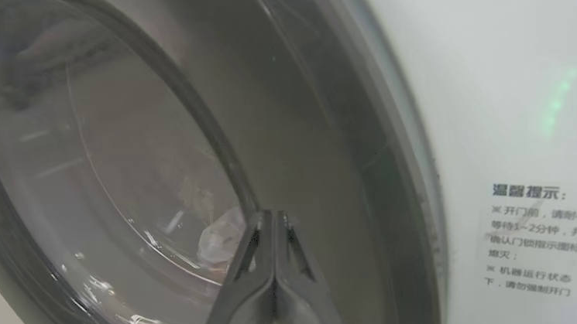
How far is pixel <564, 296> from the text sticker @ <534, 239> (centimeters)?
About 2.2 cm, straight-line.
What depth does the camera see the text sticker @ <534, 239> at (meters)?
Close to 0.121 m.
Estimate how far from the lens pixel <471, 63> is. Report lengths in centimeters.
Looks like 10.9 cm.
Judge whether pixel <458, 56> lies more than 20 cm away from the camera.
no
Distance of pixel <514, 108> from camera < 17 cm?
yes
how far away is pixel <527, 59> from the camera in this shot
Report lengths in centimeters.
10.3 cm or so.
